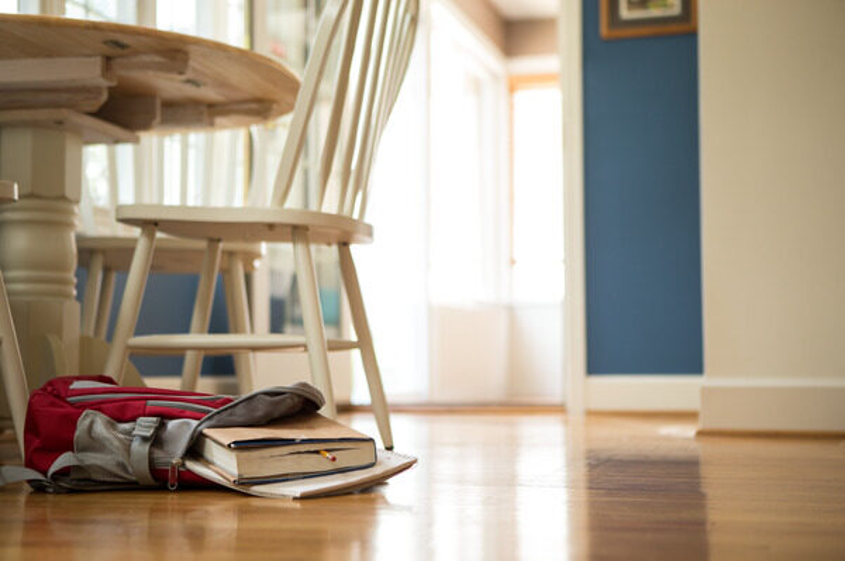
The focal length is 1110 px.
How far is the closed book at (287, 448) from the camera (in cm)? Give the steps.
Edges: (200, 460), (371, 437)
Actual size ≈ 23.7 cm
Size in the image = sqrt((371 - 200)^2 + (460 - 437)^2) = 173 px
Distance from the camera = focal length * actual size / size in the image = 1110 * 23.7 / 173 = 152.1 cm
